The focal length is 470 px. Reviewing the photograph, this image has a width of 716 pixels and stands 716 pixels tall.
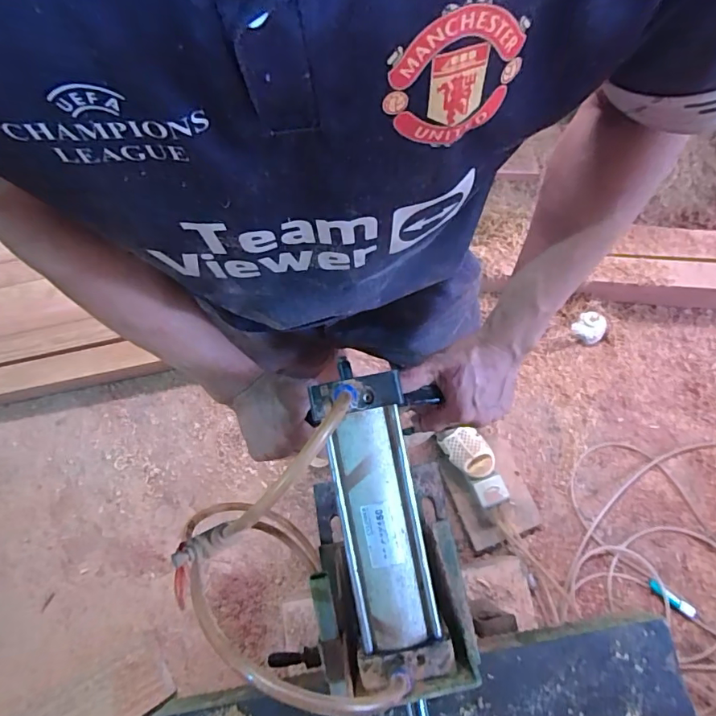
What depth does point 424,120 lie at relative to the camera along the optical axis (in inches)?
8.56

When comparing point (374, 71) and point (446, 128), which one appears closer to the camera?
point (374, 71)

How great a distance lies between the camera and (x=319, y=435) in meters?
0.32

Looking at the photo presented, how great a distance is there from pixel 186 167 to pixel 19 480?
1367 millimetres

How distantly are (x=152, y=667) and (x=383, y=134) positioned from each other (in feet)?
4.24

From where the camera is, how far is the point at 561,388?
1.26m

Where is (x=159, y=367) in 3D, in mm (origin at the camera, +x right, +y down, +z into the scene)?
(-560, 28, 1335)

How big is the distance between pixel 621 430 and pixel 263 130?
4.196 feet

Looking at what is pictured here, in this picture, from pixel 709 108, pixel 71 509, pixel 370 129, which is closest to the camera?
pixel 370 129

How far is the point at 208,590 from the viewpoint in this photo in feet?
3.75

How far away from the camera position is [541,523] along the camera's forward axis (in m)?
1.14

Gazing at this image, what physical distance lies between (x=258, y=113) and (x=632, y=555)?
129.1 cm

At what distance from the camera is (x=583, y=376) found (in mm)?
1271

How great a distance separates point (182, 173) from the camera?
0.24 metres

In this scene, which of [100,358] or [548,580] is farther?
[100,358]

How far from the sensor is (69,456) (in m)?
1.26

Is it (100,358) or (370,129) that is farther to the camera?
(100,358)

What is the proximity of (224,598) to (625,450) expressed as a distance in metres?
1.09

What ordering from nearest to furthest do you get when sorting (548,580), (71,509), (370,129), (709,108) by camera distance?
1. (370,129)
2. (709,108)
3. (548,580)
4. (71,509)

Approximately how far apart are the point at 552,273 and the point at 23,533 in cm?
140.4

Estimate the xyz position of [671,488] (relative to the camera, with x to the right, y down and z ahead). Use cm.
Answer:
(78.8, 33.0, 115.2)

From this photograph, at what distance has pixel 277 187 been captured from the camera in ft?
0.83

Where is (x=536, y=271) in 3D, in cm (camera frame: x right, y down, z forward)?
(16.2, -7.8, 42.6)
